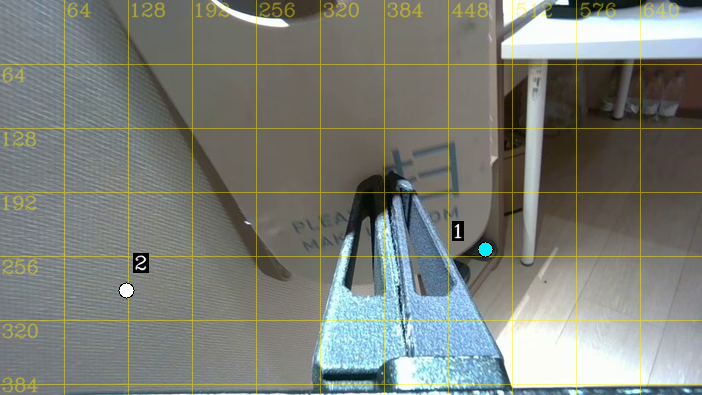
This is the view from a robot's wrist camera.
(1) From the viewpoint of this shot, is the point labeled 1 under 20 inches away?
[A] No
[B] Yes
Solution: A
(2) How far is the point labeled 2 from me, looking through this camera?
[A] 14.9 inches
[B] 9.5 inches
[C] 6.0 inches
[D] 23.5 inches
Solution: C
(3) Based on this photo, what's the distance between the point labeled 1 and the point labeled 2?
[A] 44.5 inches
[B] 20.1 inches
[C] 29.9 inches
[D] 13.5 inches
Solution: A
